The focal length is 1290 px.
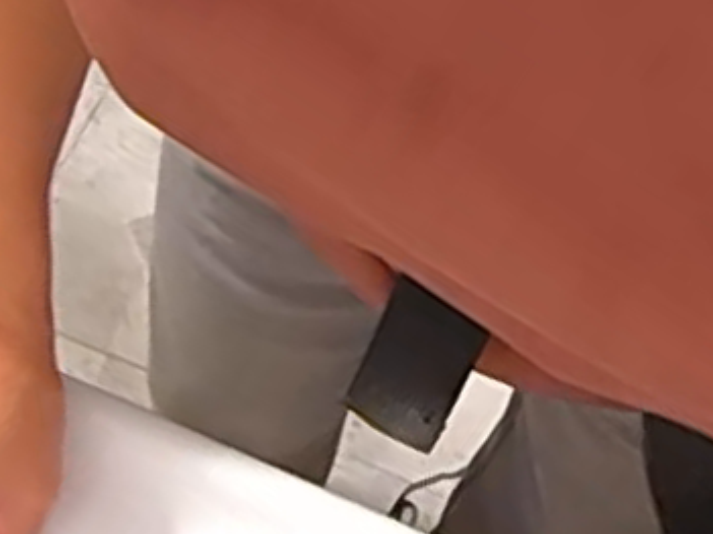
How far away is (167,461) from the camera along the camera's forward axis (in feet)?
1.550

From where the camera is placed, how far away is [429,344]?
1.236 ft

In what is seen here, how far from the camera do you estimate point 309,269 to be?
2.027 ft

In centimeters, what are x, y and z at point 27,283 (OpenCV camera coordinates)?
(-11.5, 0.6, 43.8)

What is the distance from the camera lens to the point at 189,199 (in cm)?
63.3

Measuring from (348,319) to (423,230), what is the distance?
40.6 centimetres

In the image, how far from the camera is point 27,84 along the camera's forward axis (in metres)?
0.418

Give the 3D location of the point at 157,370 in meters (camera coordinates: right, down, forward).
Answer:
(-0.121, 0.062, 0.767)

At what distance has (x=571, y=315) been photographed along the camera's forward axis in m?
0.240

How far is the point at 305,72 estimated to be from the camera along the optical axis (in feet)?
0.765

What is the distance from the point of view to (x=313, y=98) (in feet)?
0.772

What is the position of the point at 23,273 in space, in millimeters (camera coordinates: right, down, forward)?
(-116, 2, 436)

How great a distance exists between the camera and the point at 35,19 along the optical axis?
41.2cm
